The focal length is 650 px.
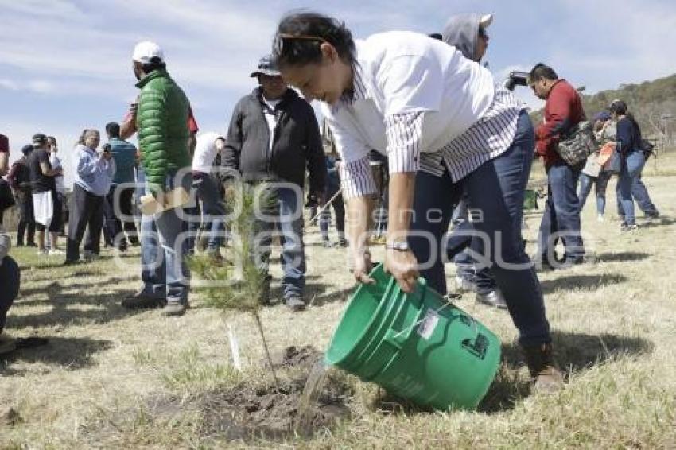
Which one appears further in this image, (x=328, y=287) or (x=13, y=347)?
(x=328, y=287)

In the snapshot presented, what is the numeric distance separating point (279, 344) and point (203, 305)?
831 mm

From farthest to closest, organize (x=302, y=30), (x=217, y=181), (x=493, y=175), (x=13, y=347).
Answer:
(x=217, y=181) → (x=13, y=347) → (x=493, y=175) → (x=302, y=30)

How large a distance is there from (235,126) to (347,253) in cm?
337

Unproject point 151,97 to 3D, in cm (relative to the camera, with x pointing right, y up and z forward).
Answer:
(-129, 89, 454)

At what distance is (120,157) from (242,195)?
717cm

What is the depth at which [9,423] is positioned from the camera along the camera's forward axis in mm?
2648

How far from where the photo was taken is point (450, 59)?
2365 millimetres

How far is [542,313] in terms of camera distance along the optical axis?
270 cm

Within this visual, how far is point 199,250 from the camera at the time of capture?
10.7 ft

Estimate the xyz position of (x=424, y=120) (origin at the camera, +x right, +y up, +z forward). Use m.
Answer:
(0.30, 0.36, 2.26)

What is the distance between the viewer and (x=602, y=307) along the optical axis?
163 inches

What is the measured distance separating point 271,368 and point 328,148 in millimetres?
6484

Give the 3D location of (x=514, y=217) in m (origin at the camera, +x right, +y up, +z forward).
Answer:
(0.69, 0.03, 2.56)

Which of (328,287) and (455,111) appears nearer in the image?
(455,111)

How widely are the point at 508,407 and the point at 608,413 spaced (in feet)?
1.27

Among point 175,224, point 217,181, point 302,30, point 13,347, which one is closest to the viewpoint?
point 302,30

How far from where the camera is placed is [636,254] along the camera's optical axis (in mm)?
6473

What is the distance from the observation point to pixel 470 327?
241 centimetres

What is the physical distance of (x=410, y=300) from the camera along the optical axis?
228 centimetres

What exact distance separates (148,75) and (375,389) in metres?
2.92

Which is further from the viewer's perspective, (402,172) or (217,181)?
(217,181)

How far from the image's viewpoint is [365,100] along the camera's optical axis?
229 centimetres
